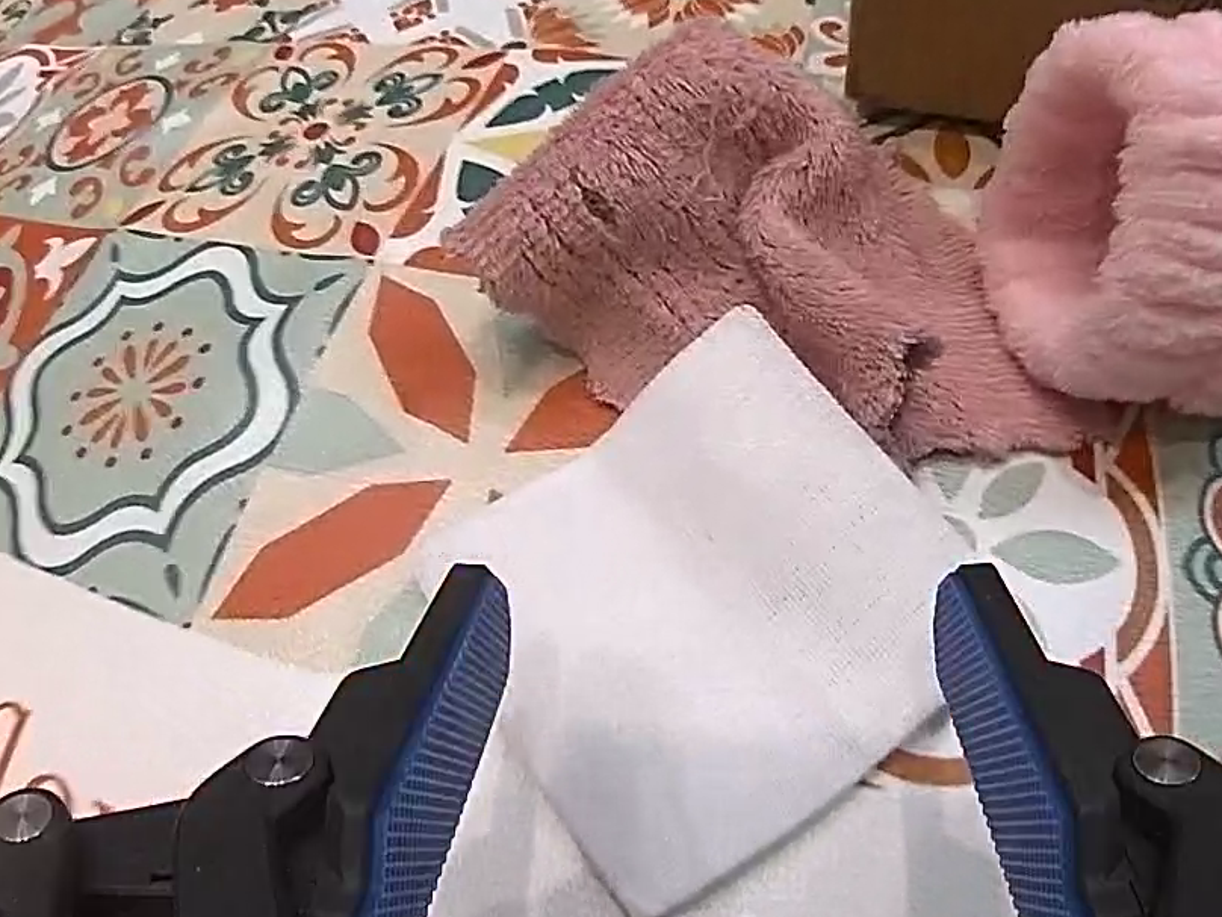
Which object lies further away from the lens, the pink fluffy headband located at x=1172, y=227 or the patterned tablecloth located at x=23, y=258? Answer in a sentence.
Answer: Seen from the camera, of the pink fluffy headband located at x=1172, y=227 and the patterned tablecloth located at x=23, y=258 the further one is the patterned tablecloth.
Looking at the picture, what's the actual width of the folded white cloth located at x=719, y=621? Answer in a sentence.
Answer: Side to side, the width of the folded white cloth located at x=719, y=621 is about 80 millimetres.
Depth comparison between the dusty-pink fuzzy cloth located at x=719, y=212 and the folded white cloth located at x=719, y=621: which is farther? Answer in a sentence.
Answer: Of the dusty-pink fuzzy cloth located at x=719, y=212 and the folded white cloth located at x=719, y=621, the one with the larger depth is the dusty-pink fuzzy cloth.
